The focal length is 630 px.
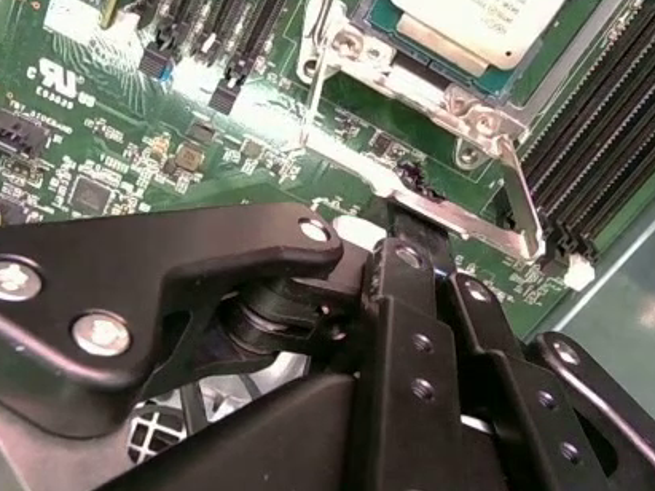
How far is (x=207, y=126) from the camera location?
197 mm

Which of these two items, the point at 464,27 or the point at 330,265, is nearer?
the point at 330,265

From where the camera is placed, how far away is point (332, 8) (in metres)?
0.18

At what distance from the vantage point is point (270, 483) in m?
0.07

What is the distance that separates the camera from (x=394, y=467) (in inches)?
2.67

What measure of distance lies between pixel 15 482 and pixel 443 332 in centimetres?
6.3

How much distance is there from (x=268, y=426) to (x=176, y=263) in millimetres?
28

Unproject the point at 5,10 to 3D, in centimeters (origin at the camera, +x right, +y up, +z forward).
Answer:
(-9.1, 6.6, 18.2)

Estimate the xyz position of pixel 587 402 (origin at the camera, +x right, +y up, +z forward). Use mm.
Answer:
(46, -28, 109)

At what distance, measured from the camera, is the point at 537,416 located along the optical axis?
8.8cm

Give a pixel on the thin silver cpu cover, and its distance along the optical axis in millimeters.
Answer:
(576, 31), 177 millimeters

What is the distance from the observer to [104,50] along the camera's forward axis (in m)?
0.19

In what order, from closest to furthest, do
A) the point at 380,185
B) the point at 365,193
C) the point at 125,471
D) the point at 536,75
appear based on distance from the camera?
1. the point at 125,471
2. the point at 380,185
3. the point at 536,75
4. the point at 365,193

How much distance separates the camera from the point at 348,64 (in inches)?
7.10

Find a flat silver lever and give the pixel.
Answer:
[472,216]

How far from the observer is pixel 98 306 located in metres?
0.07

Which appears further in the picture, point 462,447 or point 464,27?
point 464,27

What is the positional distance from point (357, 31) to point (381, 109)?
0.087 feet

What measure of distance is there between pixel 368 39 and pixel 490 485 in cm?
13.1
